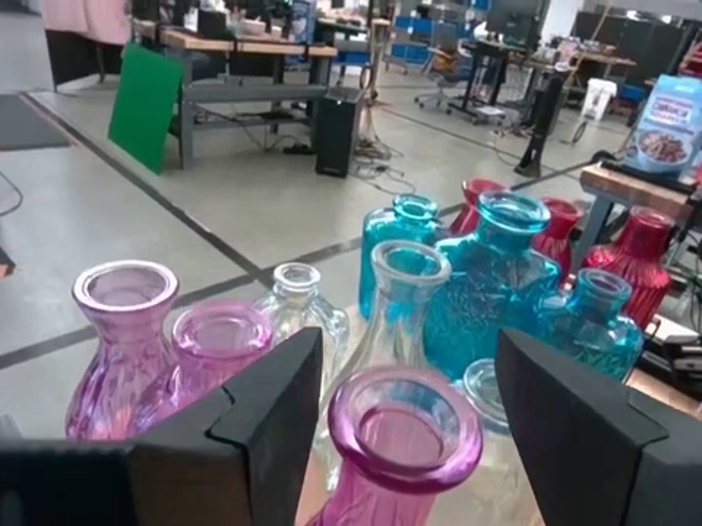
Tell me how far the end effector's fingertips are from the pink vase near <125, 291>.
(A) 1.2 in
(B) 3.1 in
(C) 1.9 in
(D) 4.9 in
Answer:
D
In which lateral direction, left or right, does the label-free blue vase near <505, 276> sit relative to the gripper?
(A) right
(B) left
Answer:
A
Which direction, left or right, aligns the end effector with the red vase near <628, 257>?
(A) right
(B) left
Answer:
A
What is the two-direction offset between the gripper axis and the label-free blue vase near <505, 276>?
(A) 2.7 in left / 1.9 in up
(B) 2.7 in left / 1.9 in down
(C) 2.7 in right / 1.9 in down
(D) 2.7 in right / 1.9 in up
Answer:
C
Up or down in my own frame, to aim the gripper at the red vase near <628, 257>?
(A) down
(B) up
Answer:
A
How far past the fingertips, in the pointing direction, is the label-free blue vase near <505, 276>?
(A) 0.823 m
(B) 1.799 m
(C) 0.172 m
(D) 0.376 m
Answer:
C
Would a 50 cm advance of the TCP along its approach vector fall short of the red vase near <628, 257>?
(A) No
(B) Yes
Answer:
A
